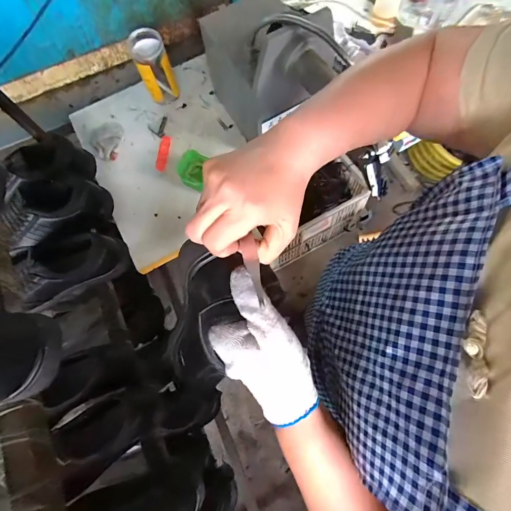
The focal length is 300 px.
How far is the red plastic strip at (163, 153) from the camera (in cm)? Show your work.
Edge pixels: (166, 135), (160, 172)
Physical span ~ 10.2 cm
Span in pixels = sqrt((166 - 160)**2 + (172 - 135)**2) = 37 px
Depth = focal length * physical span / span in pixels = 300 * 10.2 / 37 = 82.7 cm
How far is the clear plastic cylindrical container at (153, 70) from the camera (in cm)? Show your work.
Edge pixels: (139, 28), (166, 103)
Physical span ~ 21.6 cm
Span in pixels = sqrt((166 - 139)**2 + (103 - 28)**2) = 80 px
Depth = focal length * physical span / span in pixels = 300 * 21.6 / 80 = 81.0 cm
